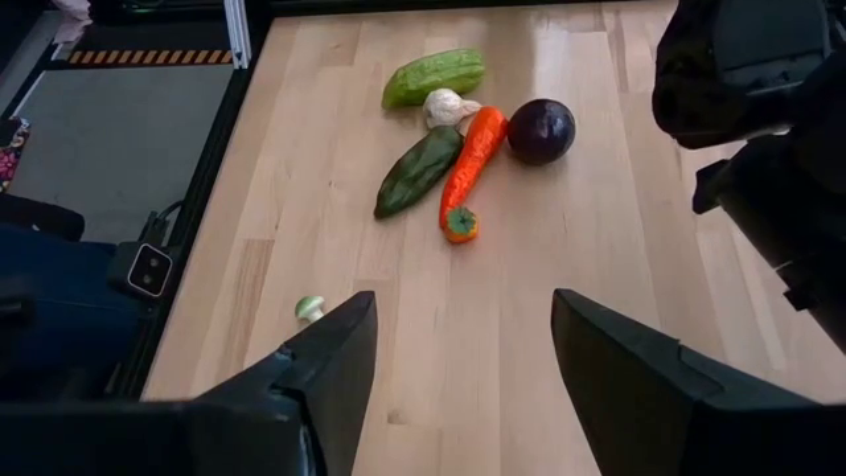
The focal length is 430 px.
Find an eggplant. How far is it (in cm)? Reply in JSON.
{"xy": [542, 124], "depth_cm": 43.4}
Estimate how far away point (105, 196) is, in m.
1.663
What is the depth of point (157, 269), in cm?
42.9
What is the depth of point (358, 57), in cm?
58.6
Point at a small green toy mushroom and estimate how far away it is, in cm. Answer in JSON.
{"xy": [309, 304], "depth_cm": 40.0}
